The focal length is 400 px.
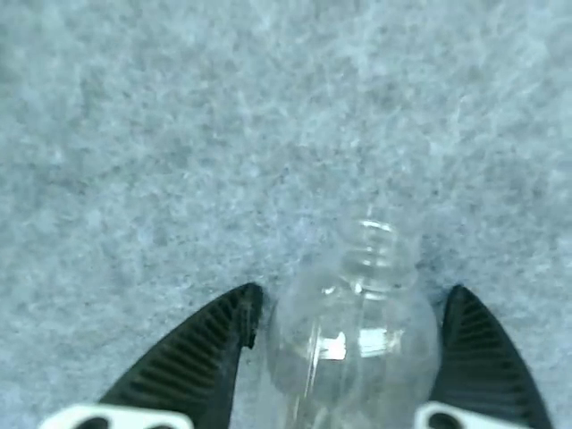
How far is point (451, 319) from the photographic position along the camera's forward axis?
102 mm

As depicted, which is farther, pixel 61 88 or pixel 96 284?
pixel 96 284

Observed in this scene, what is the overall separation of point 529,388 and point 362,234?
0.160 ft

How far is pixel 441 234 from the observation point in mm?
107

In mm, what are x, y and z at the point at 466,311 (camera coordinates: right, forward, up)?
(44, 104, -25)

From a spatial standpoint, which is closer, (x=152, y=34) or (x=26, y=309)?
(x=152, y=34)

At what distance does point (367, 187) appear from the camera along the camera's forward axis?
10.2cm

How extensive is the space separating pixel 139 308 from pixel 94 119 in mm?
55

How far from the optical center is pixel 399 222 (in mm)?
106

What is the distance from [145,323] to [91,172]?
4.8 cm

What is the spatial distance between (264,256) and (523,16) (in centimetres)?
8.2

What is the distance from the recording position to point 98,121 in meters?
0.097

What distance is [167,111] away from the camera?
0.313 feet

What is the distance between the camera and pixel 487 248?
108mm

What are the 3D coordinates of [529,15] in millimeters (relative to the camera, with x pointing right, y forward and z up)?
(50, 86, 43)

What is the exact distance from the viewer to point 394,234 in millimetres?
107

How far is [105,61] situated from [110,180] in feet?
0.094

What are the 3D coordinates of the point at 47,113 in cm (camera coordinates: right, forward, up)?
(-5.9, 9.6, 2.4)

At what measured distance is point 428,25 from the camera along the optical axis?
0.087m

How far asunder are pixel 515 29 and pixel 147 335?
0.412 feet
